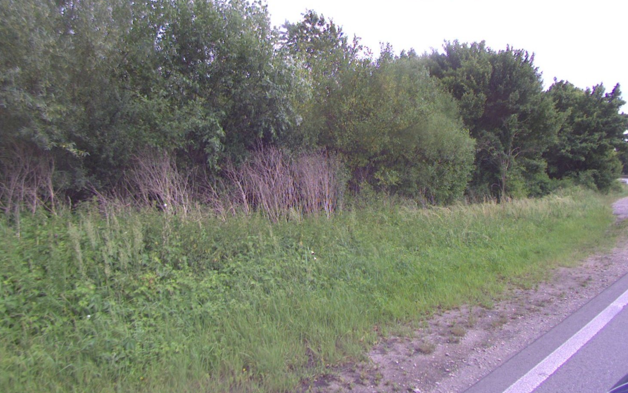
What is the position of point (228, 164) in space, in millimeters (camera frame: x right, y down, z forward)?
(-1990, -707, 9764)

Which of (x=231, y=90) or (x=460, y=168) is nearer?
(x=231, y=90)

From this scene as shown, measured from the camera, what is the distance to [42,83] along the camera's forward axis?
709 cm

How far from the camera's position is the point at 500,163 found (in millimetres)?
23976

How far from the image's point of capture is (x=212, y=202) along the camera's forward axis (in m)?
8.32

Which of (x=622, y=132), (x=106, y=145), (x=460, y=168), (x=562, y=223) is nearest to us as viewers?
(x=106, y=145)

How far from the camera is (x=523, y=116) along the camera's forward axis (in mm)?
24333

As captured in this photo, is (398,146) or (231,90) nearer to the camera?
(231,90)

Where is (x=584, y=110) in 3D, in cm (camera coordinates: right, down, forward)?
(2263, -703, 3802)

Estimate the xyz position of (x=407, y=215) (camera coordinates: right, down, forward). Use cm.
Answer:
(229, 46, 1093)

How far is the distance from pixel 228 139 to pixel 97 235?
6.68 metres

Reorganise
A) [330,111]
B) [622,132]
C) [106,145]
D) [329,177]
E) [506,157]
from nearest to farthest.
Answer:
[106,145]
[329,177]
[330,111]
[506,157]
[622,132]

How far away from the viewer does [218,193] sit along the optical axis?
30.0ft

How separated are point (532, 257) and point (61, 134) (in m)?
8.98

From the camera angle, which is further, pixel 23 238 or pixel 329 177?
pixel 329 177

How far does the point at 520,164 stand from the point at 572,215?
8.80 metres

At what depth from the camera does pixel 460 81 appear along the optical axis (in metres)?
24.7

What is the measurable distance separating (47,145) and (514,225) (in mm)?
11127

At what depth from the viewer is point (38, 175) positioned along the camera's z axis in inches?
267

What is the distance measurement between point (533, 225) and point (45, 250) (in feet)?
40.0

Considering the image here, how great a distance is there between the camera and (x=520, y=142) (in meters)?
24.7

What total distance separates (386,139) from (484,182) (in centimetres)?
1275

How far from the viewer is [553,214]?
1474 cm
